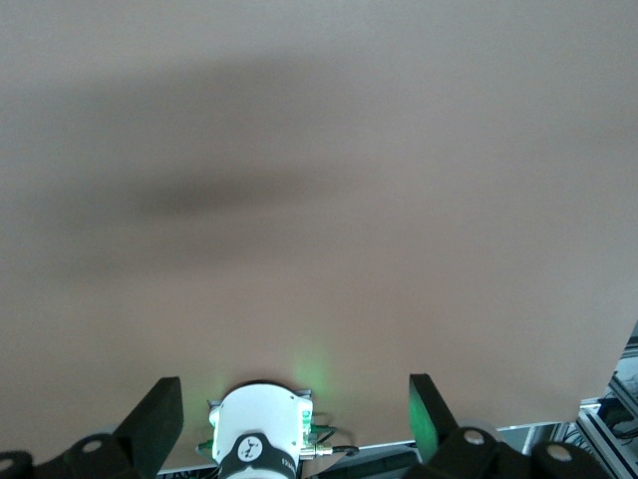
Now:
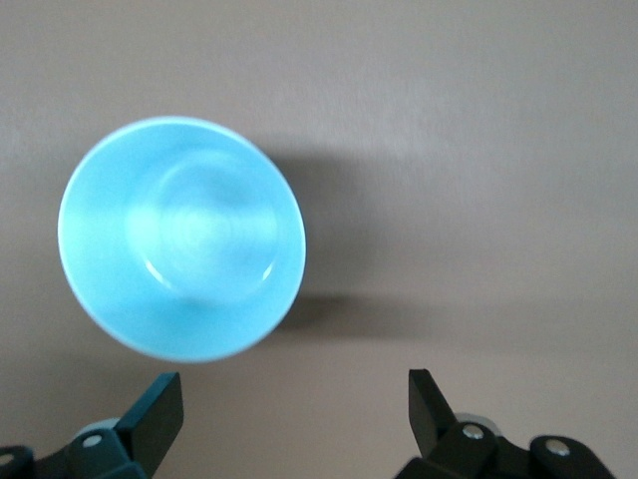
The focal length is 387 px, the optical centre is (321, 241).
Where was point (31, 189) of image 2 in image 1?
out of view
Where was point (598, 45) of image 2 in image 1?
out of view
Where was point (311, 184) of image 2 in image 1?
out of view
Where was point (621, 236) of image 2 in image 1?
out of view
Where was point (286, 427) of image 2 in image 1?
[338, 53]
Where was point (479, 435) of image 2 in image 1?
on the gripper
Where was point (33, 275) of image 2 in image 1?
out of view
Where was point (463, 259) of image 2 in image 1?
out of view
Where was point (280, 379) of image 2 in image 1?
[331, 16]
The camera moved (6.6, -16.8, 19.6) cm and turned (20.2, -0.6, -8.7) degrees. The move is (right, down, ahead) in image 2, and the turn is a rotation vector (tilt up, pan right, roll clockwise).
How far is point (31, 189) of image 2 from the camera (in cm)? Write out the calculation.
Same point in image 1: out of view, so can't triangulate
Estimated depth: about 22.9 cm
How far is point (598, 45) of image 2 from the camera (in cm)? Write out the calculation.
Same point in image 1: out of view, so can't triangulate
Estimated depth: about 21.1 cm
